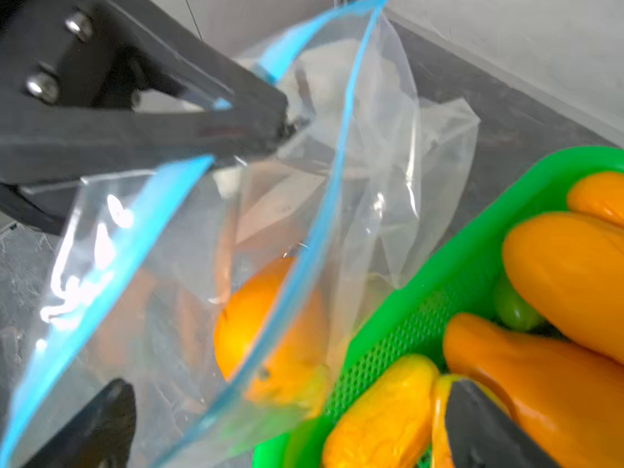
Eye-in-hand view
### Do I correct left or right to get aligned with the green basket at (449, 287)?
right

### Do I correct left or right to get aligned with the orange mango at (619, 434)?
right

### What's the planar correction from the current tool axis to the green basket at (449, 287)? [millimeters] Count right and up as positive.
[116, -112]

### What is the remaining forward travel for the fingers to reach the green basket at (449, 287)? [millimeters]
165

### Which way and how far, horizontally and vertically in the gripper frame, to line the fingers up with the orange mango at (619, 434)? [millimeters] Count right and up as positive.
[196, -145]

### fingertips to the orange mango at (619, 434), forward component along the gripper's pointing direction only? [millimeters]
81

